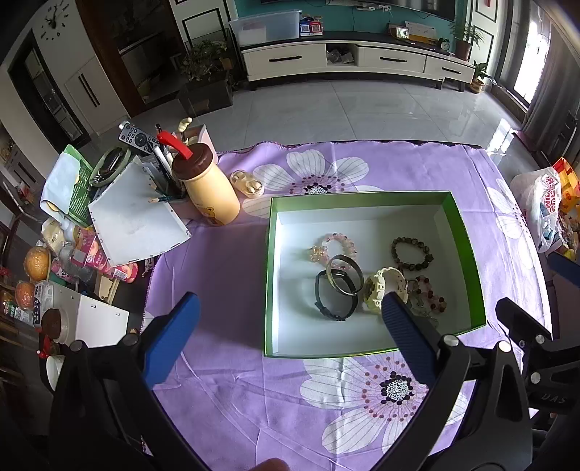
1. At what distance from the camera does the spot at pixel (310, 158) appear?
Around 17.3 inches
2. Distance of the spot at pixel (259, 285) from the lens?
Around 12.7 inches
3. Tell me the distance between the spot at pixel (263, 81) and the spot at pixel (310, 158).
Around 58.0 inches
